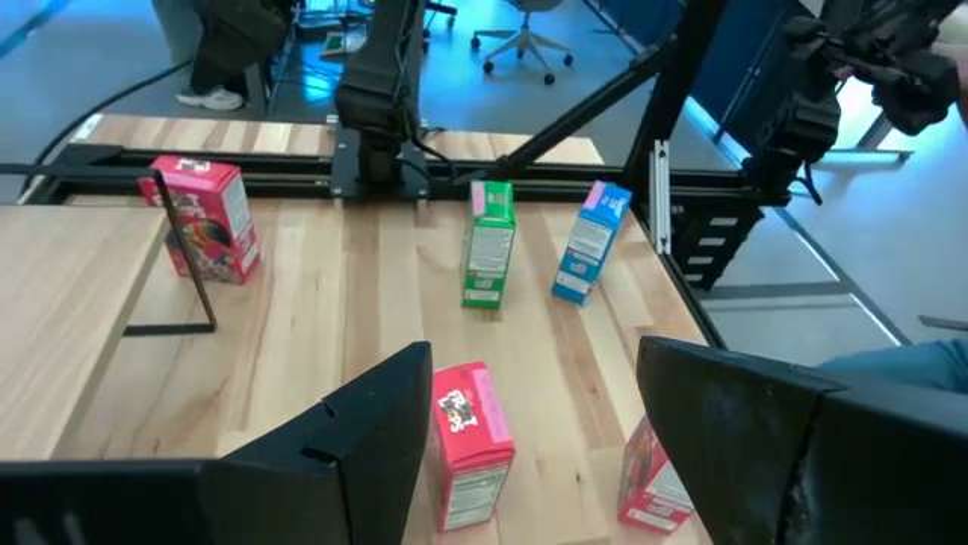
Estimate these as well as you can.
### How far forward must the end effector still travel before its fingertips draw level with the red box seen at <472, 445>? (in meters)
~0.154 m

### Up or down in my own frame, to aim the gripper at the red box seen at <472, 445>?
down

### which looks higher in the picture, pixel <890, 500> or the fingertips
the fingertips

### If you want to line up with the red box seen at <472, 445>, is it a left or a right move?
left

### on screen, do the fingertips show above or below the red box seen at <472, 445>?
above

